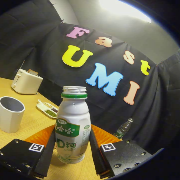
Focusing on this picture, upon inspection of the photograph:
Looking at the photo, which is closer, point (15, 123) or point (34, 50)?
point (15, 123)

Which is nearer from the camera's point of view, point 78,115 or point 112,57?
point 78,115

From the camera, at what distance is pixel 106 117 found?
0.754 m

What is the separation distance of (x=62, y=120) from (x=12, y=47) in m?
1.033

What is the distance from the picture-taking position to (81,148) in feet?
0.328

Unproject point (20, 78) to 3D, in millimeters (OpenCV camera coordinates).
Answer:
(-414, -90, 364)

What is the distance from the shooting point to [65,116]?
3.79 inches

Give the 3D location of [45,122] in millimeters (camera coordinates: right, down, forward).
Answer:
(-188, 166, 294)

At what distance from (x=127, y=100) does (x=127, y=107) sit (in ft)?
0.278

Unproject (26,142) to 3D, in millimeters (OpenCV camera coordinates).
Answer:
(-67, 68, 52)

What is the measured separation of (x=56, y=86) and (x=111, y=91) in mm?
530

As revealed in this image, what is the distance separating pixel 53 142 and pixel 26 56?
1.149 meters

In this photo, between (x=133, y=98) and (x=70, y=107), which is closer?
(x=70, y=107)

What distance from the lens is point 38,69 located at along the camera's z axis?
75.5 cm

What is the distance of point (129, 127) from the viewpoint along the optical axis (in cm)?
36.6

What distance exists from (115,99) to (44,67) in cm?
83.0

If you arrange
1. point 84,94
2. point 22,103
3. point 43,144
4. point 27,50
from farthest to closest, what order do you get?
point 27,50
point 22,103
point 84,94
point 43,144

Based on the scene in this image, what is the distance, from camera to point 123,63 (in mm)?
824

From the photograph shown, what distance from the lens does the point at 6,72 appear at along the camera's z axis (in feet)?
1.784

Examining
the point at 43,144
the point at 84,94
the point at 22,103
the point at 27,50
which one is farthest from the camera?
the point at 27,50

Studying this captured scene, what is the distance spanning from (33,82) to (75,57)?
52.2 cm

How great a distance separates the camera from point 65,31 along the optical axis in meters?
0.835

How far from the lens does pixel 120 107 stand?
77.3 centimetres
